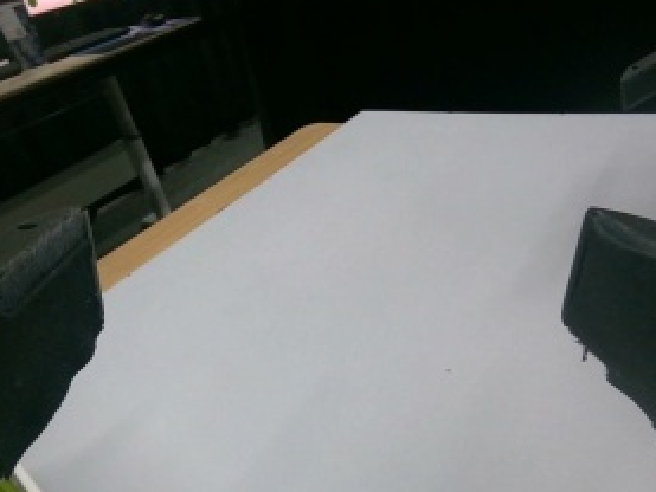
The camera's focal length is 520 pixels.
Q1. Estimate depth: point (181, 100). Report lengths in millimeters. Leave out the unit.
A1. 2387

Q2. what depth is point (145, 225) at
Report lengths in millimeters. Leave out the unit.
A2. 2003

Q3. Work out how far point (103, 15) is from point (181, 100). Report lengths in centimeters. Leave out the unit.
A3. 50.1

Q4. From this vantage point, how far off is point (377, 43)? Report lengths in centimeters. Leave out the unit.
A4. 136.8

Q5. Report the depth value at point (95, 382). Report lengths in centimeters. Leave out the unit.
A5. 34.5

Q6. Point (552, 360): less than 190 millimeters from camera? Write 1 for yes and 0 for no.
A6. 0

